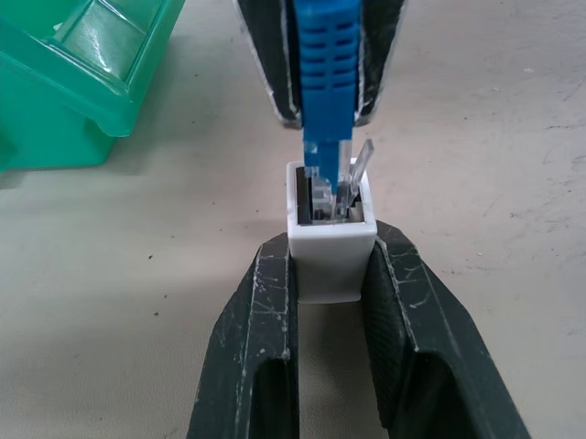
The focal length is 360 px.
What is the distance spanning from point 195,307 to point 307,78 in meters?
0.064

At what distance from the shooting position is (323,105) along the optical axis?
0.197ft

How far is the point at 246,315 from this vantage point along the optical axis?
6.5 centimetres

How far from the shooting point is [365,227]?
0.246ft

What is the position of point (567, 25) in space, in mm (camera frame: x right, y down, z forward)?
(117, -84, 153)

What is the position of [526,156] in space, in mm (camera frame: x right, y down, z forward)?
(75, -21, 116)

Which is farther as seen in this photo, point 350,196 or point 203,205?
point 203,205

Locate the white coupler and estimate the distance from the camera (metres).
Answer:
[331,256], 0.079 metres

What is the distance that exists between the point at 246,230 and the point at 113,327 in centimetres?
4.3

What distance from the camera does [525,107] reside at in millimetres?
129

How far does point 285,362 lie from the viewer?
0.058 meters

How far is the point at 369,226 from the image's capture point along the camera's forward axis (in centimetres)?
7.5

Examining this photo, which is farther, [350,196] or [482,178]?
[482,178]

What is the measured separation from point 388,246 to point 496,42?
0.126 meters

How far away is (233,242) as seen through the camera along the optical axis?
103 millimetres

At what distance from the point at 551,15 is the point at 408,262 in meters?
0.159

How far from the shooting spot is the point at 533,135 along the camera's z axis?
0.121 m
